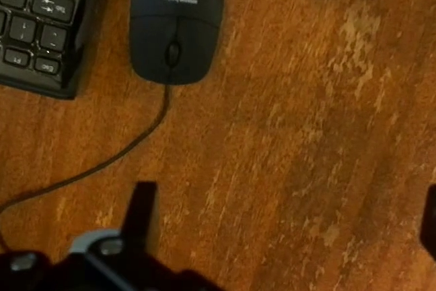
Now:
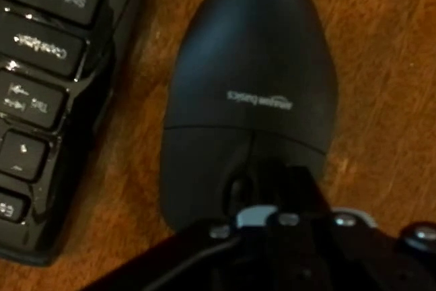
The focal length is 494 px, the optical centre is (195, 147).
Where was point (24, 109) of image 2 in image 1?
[52, 11]
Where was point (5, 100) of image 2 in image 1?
[41, 7]
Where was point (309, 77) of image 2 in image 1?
out of view
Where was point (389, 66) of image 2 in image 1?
out of view
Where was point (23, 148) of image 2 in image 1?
[54, 33]
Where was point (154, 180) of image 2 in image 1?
[125, 50]
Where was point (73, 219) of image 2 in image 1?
[81, 75]
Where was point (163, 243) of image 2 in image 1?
on the gripper
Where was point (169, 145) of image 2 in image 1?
[133, 27]
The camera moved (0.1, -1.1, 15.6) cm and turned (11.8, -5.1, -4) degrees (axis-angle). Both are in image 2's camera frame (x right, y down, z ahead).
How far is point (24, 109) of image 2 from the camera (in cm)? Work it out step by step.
Match in image 1: (52, 11)
Lens distortion: small
With the camera's turn undone = (52, 11) rotated by (-11.8, 5.1, 4) degrees = (109, 110)
Disparity in x = 109 - 24 = 85 px
Pixels from centre = 109 - 195 = -86 px
Depth = (focal length * move right - pixels from centre * move ahead) / disparity = (494 * 0.1 - (-86) * 15.6) / 85 = (49.4 - (-1341.6)) / 85 = 1391 / 85 = 16.4 cm
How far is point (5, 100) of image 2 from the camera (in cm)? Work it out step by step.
Match in image 1: (41, 7)
Lens distortion: small
With the camera's turn undone = (41, 7) rotated by (-11.8, 5.1, 4) degrees = (99, 106)
Disparity in x = 99 - 5 = 94 px
Pixels from centre = 99 - 195 = -96 px
Depth = (focal length * move right - pixels from centre * move ahead) / disparity = (494 * 0.1 - (-96) * 15.6) / 94 = (49.4 - (-1497.6)) / 94 = 1547 / 94 = 16.5 cm
